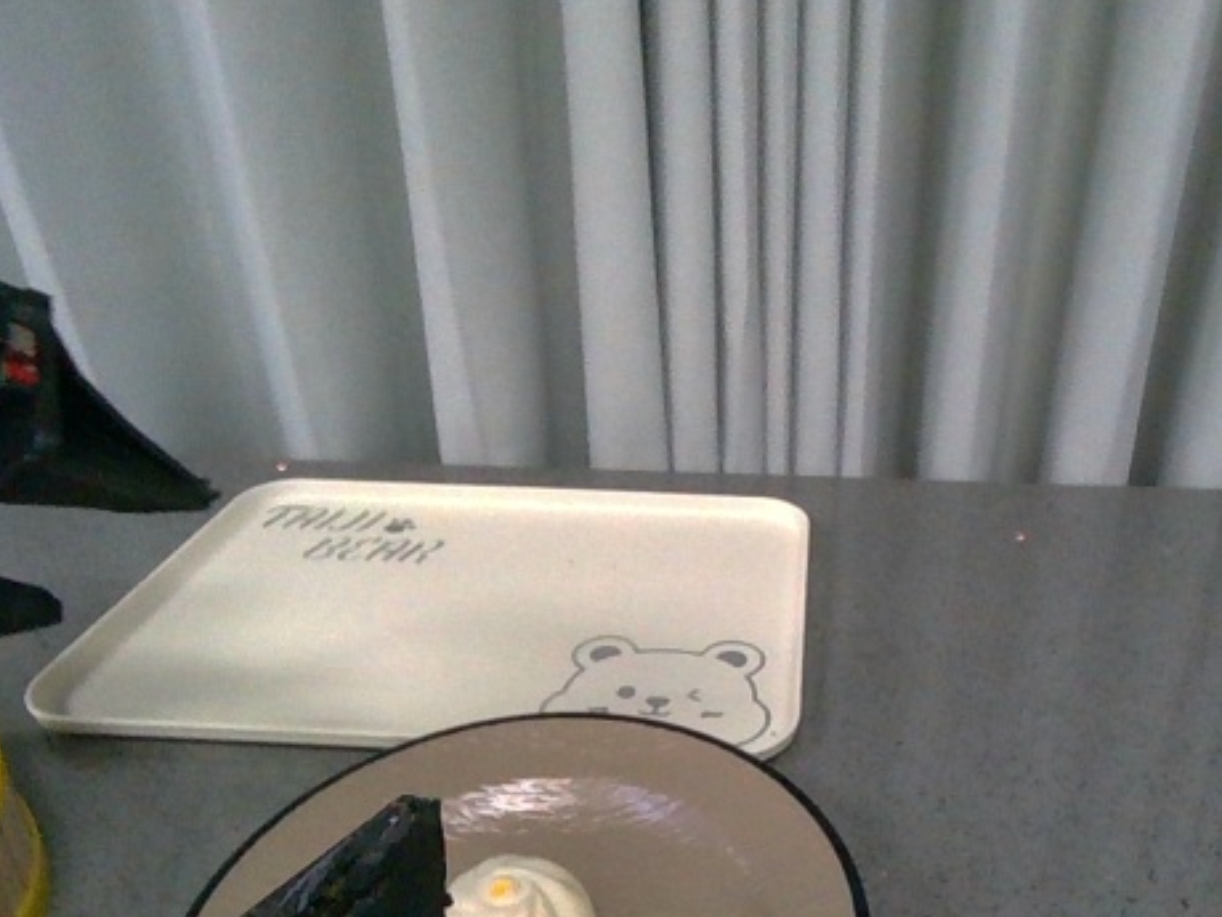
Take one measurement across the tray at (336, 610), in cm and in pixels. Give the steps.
True size ≈ 37.1 cm
Edges: (119, 603), (803, 631)
Size in the image = sqrt((803 - 119)^2 + (631 - 603)^2) = 685 px
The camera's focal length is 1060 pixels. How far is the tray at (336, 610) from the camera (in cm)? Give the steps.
Depth = focal length * true size / size in the image = 1060 * 37.1 / 685 = 57.4 cm
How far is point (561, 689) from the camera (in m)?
0.524
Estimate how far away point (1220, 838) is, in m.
0.440
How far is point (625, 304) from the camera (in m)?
0.691
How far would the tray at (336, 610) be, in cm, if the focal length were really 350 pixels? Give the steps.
Depth = focal length * true size / size in the image = 350 * 37.1 / 685 = 19.0 cm
